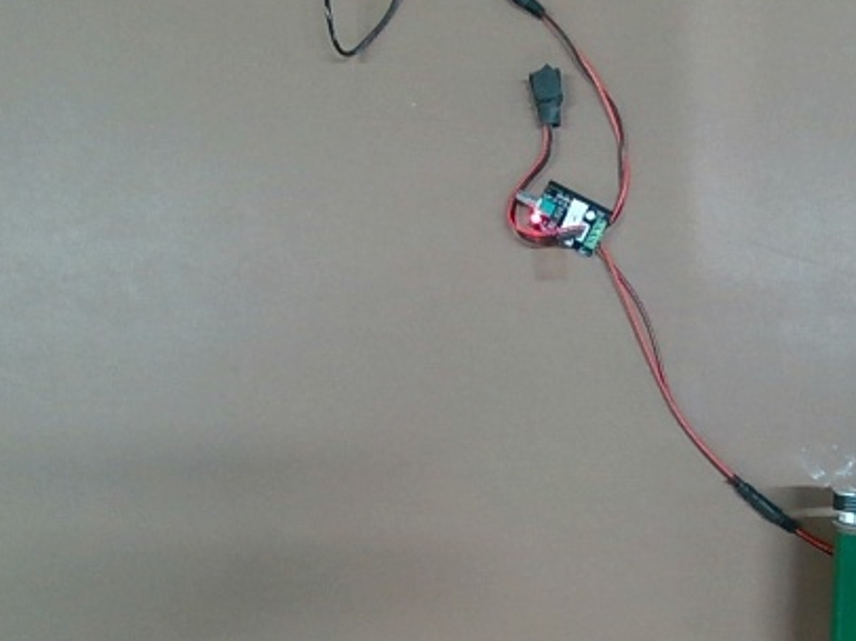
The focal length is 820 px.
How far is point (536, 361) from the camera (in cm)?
58.1
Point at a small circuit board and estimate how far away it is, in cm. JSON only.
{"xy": [563, 209], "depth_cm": 55.8}
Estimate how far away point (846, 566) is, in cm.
53.0
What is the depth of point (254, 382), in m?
0.582
